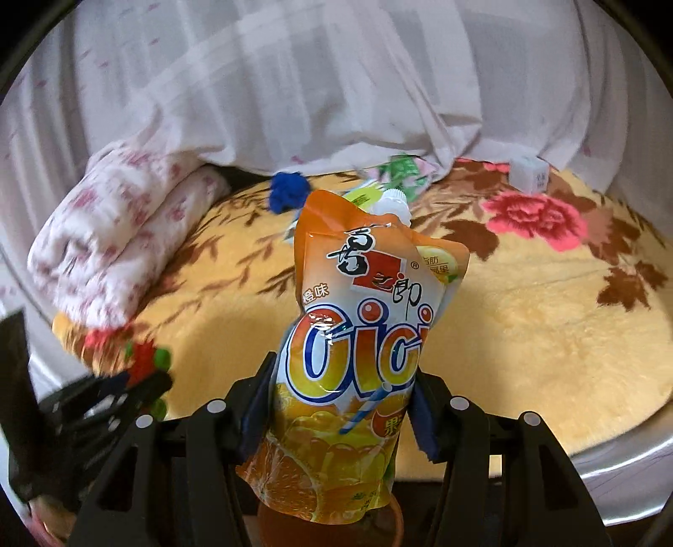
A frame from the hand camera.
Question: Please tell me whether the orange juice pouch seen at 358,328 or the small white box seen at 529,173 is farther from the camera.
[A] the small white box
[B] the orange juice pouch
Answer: [A] the small white box

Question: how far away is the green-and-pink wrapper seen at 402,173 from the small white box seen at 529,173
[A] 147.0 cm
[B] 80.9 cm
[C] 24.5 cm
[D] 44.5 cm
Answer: [C] 24.5 cm

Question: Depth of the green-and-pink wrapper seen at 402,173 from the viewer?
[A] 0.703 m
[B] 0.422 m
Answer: [B] 0.422 m

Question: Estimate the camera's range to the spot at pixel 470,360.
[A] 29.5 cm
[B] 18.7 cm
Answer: [B] 18.7 cm

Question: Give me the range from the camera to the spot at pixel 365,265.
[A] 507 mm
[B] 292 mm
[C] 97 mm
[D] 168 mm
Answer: [C] 97 mm

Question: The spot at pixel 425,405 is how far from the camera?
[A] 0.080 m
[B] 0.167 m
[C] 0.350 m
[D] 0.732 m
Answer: [A] 0.080 m

